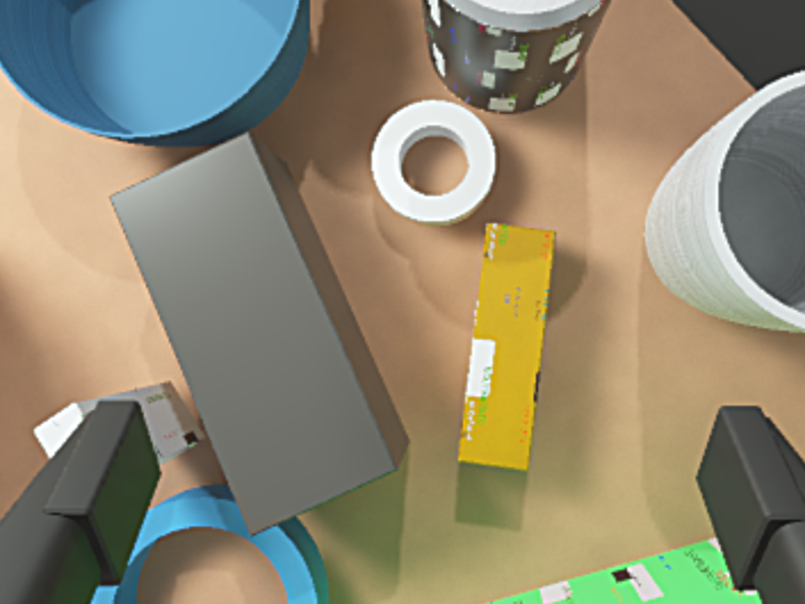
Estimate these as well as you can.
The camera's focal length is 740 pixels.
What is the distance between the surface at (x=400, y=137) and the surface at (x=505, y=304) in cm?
9 cm

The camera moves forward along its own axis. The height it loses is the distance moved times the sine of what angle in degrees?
85 degrees

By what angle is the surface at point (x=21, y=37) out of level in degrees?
82 degrees

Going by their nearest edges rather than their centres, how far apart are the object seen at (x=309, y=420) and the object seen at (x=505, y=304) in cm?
2 cm

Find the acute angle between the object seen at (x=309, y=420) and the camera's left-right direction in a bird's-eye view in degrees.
66 degrees

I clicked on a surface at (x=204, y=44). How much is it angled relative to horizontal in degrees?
0 degrees

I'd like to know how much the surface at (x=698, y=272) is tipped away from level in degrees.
89 degrees

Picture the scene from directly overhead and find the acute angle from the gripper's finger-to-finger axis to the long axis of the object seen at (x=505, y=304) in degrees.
83 degrees

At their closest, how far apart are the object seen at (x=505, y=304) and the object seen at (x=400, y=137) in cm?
1 cm

